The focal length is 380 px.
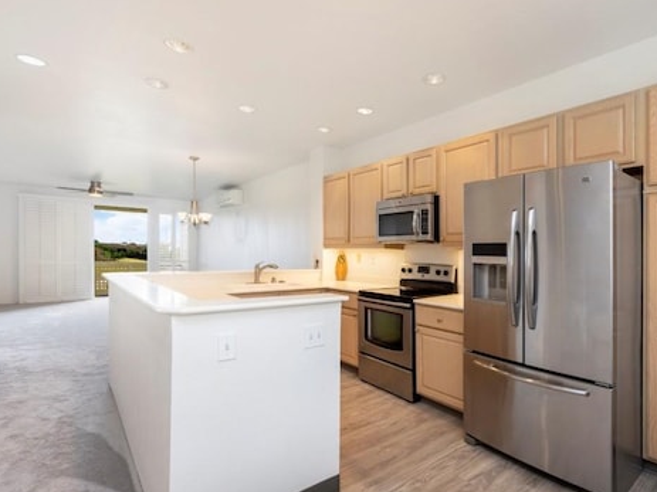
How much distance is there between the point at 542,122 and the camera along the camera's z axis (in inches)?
101

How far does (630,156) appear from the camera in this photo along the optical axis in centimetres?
205

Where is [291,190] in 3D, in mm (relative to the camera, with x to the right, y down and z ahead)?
(-576, -930, 6749)

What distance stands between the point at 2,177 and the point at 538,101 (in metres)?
9.89

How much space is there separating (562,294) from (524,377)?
561 millimetres

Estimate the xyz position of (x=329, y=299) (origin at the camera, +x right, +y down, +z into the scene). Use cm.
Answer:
(2, 29, 200)

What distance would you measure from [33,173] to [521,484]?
927 centimetres

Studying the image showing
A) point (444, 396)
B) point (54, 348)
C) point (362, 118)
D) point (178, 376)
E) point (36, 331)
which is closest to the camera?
point (178, 376)

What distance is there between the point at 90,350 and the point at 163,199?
6.25 metres

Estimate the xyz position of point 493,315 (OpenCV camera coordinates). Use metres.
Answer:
(1.06, 0.45, 2.29)

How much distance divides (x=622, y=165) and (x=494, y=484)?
6.61 feet

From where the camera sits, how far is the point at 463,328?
2.59 metres

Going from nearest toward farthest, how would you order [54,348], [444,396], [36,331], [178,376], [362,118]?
1. [178,376]
2. [444,396]
3. [362,118]
4. [54,348]
5. [36,331]

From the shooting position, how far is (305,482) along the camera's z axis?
6.20 feet

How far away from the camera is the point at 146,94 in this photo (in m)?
3.79

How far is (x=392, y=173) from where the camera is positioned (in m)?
3.98

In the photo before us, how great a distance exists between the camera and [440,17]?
233cm

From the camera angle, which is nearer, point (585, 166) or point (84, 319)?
point (585, 166)

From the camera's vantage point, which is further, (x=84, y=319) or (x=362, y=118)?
(x=84, y=319)

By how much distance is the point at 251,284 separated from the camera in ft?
14.1

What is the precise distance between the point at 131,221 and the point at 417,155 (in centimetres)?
903

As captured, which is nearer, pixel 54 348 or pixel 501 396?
pixel 501 396

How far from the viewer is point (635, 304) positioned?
6.27 feet
